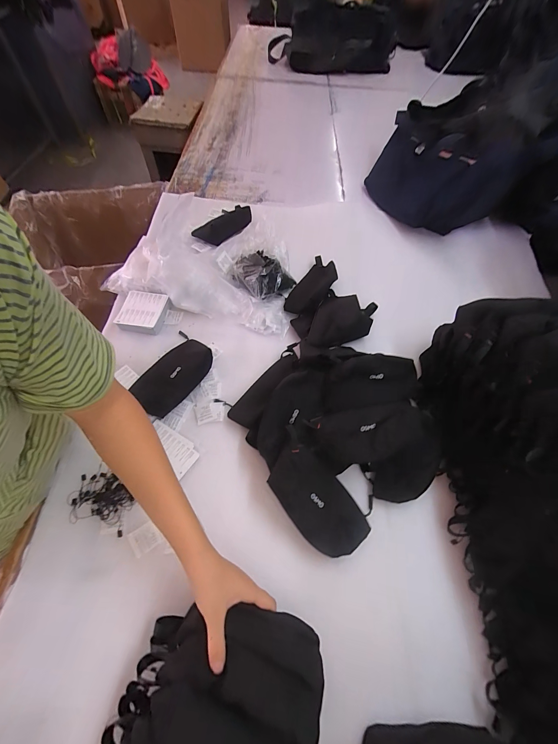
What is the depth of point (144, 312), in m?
0.66
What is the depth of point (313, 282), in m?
0.72
